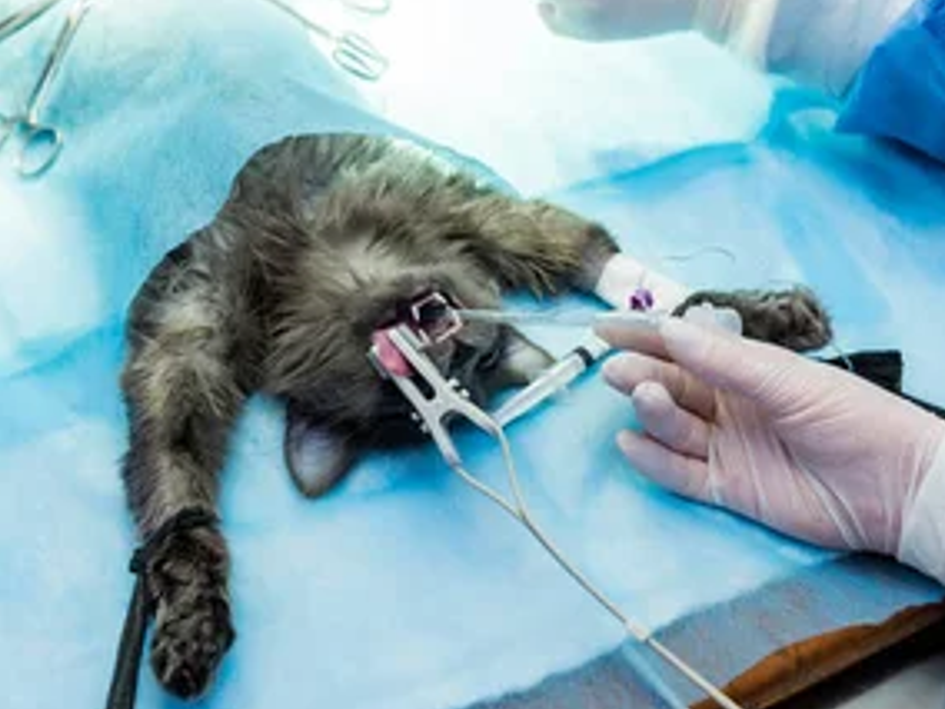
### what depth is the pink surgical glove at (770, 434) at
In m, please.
0.746 metres.

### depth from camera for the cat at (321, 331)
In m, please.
0.801 metres.

